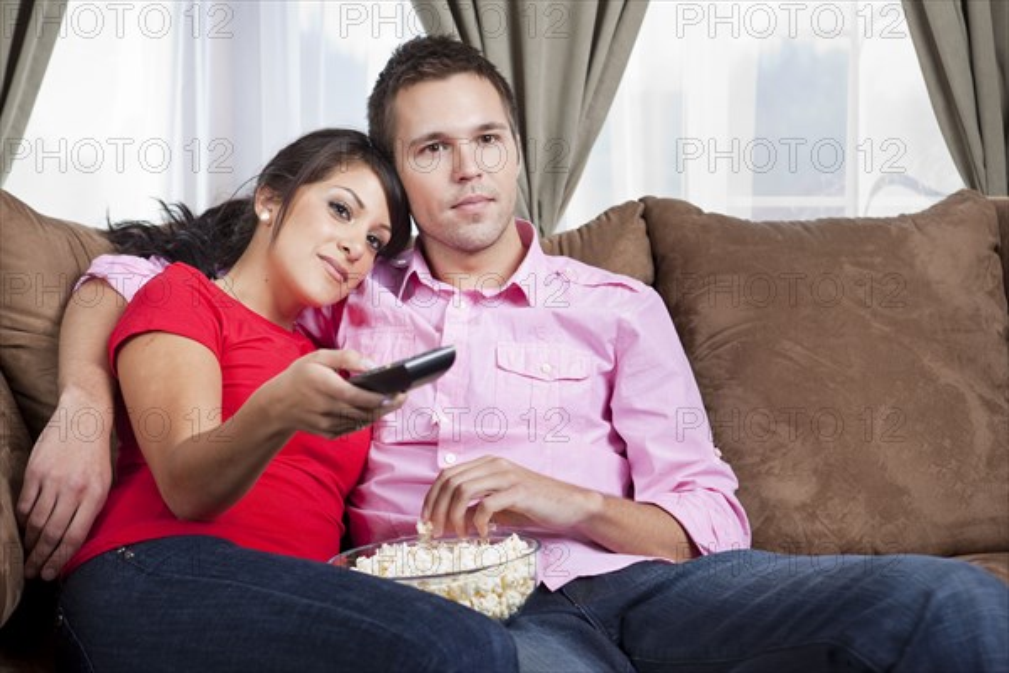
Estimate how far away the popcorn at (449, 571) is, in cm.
145.3
